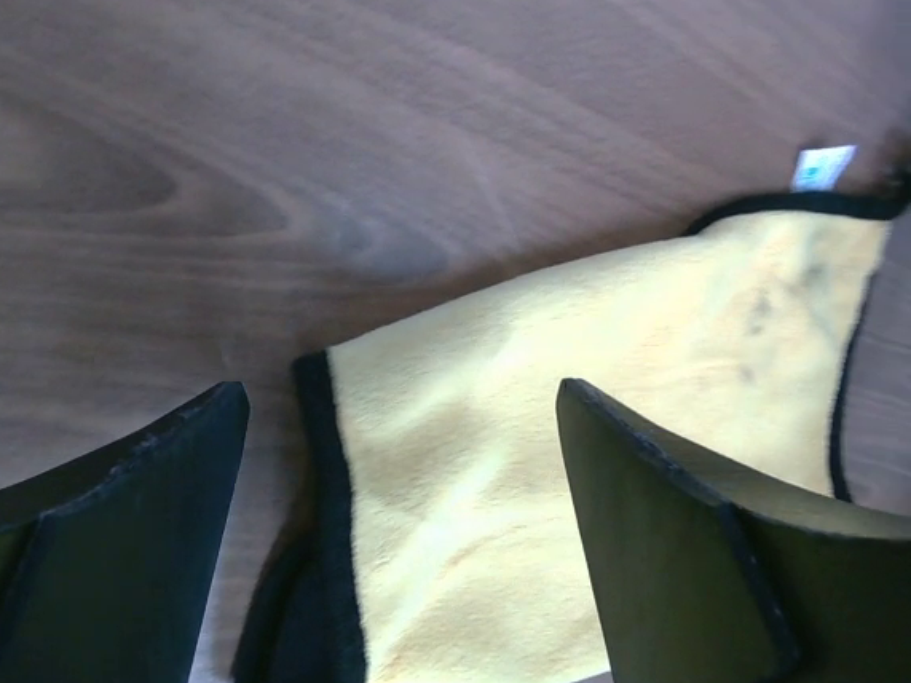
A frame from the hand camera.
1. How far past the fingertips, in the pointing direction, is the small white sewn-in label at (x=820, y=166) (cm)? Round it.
13 centimeters
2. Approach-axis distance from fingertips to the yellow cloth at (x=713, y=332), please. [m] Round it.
0.07 meters
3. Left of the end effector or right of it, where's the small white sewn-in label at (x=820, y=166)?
right
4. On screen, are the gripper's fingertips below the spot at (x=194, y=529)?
no
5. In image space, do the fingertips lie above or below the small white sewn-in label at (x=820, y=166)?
below
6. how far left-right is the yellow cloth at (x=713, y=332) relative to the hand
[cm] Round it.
right by 13 centimeters
